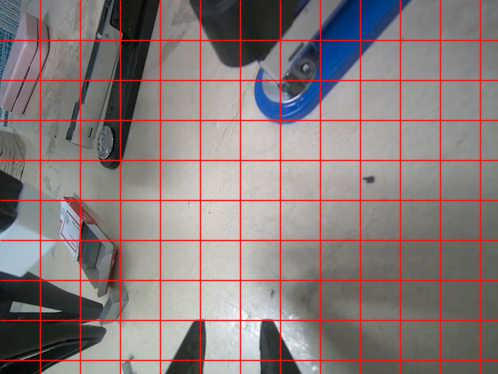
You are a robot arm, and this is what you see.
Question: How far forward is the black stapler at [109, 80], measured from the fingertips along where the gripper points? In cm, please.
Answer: Projected onto the approach axis, the distance from the fingertips to the black stapler at [109, 80] comes to 15.8cm.

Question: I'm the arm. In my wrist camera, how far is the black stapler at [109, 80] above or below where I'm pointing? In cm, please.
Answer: For the arm to point straight at the black stapler at [109, 80], its up/down shift in the gripper's own frame is 8.5cm up.

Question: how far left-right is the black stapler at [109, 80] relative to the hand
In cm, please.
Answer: Laterally, the black stapler at [109, 80] lies away from the gripper tips by 10.1cm left.

